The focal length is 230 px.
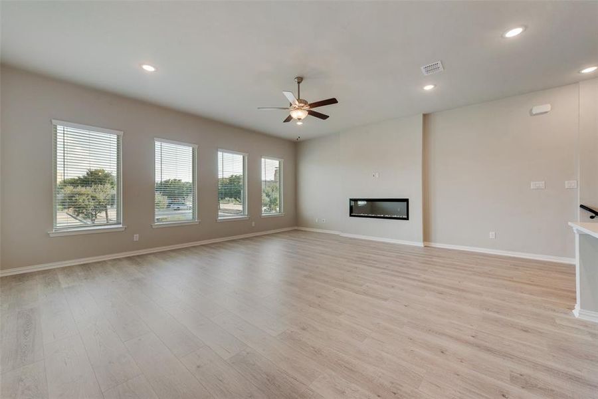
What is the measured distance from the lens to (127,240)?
4422 millimetres

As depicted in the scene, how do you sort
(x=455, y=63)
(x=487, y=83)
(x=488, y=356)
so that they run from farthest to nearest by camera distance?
(x=487, y=83) > (x=455, y=63) > (x=488, y=356)

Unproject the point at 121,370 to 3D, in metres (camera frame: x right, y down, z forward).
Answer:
(-1.19, 1.15, 1.54)

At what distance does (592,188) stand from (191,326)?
6071 millimetres

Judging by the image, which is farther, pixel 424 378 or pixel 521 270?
pixel 521 270

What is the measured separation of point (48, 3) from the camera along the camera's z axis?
87.7 inches

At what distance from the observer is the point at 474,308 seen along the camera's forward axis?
7.75 feet

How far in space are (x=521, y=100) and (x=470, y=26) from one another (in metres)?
2.86

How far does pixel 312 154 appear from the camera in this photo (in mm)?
7613

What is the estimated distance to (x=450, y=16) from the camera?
237 centimetres

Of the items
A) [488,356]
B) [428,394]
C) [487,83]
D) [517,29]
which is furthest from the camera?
[487,83]

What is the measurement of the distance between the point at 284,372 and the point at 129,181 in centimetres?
456

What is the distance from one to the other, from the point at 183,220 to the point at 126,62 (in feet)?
10.4

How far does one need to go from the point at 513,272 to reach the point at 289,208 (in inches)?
226

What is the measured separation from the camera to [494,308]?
7.80 feet

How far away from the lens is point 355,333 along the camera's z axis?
1956 mm

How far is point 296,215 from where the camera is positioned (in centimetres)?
813

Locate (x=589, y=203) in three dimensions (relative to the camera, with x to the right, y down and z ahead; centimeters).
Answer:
(469, 6, 369)

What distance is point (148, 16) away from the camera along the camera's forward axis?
2.38m

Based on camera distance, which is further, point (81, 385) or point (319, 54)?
point (319, 54)

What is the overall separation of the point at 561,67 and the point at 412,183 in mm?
2826

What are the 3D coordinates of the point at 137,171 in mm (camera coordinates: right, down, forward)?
(-3198, -547, 4547)

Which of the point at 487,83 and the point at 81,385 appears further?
the point at 487,83
